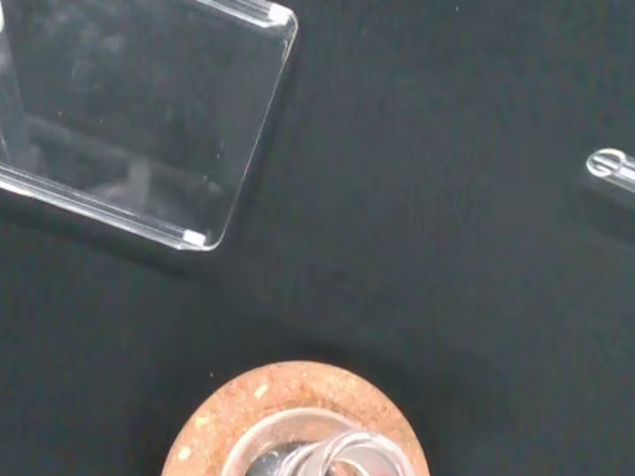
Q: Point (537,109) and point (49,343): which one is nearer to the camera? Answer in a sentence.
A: Checking point (537,109) against point (49,343), the one with less depth is point (49,343).
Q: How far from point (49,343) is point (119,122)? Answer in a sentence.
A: The distance separating point (119,122) and point (49,343) is roughly 76 millimetres.
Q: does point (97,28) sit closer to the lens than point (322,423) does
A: nope
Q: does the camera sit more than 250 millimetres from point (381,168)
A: yep
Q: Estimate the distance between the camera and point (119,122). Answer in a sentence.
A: The distance from the camera to point (119,122) comes out to 299 millimetres.
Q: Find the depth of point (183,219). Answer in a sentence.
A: Seen from the camera, point (183,219) lies at a depth of 295 millimetres.
